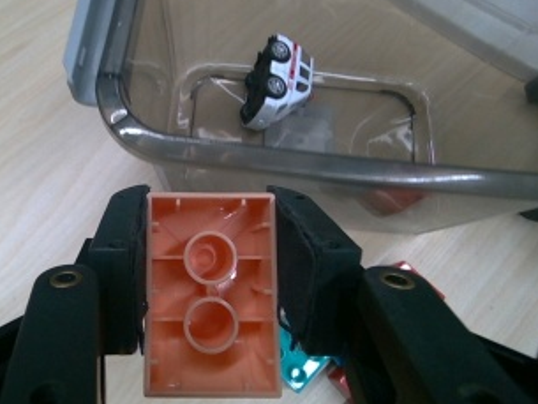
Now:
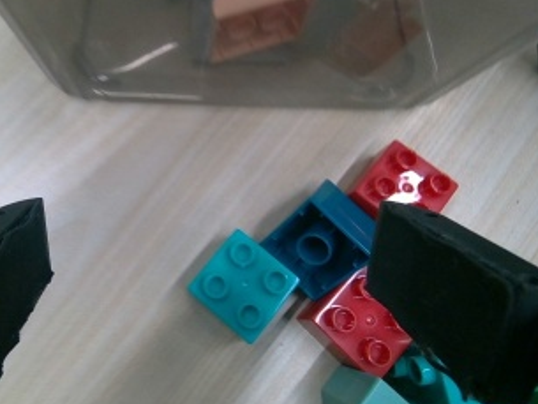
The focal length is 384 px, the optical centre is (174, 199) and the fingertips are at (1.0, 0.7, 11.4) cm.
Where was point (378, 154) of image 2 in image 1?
[392, 263]
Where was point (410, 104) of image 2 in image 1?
[417, 231]
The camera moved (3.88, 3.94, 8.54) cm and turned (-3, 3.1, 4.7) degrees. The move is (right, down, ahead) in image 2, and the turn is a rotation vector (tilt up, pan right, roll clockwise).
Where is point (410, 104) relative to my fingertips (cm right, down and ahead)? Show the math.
In image 1: (417, 231)
Lens distortion: small
Without the rotation = (417, 231) rotated by (3, -3.1, -4.7) degrees = (389, 192)
Parallax in y = 192 - 104 = 88 px
Pixels from centre = 192 - 199 = -7 px
Depth = (focal length · move down - pixels from centre · move ahead) / parallax = (384 · 3.94 - (-7) · 8.54) / 88 = (1512.96 - (-59.78)) / 88 = 1572.74 / 88 = 17.9 cm
Right of the camera = (x - centre x) · depth / focal length = (410 - 174) · 17.9 / 384 = 11.0 cm
Down from the camera = (y - centre y) · depth / focal length = (104 - 199) · 17.9 / 384 = -4.4 cm
Offset = (right, down, depth) - fingertips = (11.0, -4.4, 17.9) - (1.0, 0.7, 11.4) = (10.0, -5.1, 6.5) cm
Would the fingertips close on that exact spot? no
